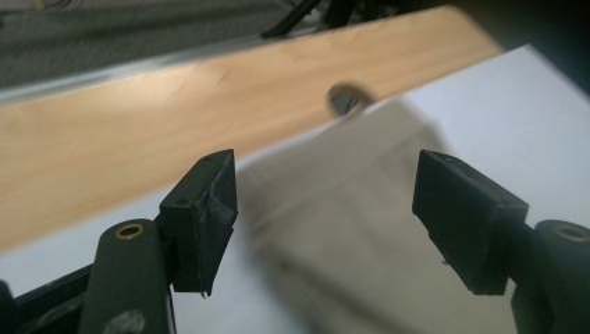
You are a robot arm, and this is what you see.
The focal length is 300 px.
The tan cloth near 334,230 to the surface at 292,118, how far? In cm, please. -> about 10 centimetres
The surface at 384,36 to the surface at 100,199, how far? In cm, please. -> about 30 centimetres
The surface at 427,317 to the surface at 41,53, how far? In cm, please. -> about 129 centimetres
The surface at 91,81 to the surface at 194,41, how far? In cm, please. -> about 40 centimetres
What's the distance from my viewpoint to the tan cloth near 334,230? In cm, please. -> about 17 centimetres
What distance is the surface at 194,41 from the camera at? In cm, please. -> about 117 centimetres
